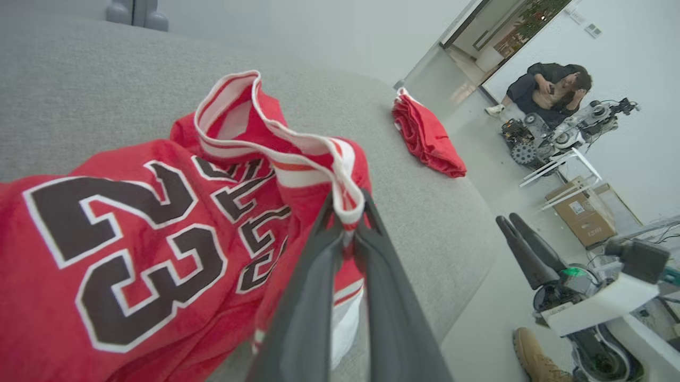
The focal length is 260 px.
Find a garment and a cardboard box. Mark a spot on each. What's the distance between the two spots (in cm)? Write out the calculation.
Garment: pixel (152, 242), depth ≈ 13.8 cm
Cardboard box: pixel (584, 213), depth ≈ 218.7 cm
Offset in the image plane ≈ 226.2 cm
Depth offset = 218.7 − 13.8 = 204.9 cm
Distance = √(offset in the image plane² + depth offset²) = √(226.2² + 204.9²) = 305.2 cm
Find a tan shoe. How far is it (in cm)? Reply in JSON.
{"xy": [529, 356], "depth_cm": 86.5}
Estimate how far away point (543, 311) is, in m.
0.254
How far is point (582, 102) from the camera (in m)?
2.727
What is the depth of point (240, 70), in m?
0.340
